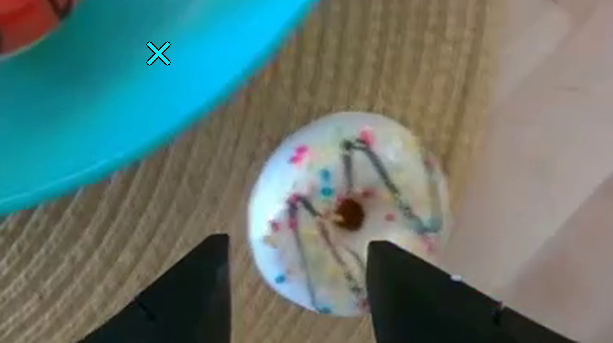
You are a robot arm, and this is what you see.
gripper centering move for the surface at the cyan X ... left 36 mm, then up 38 mm
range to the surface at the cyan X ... 135 mm
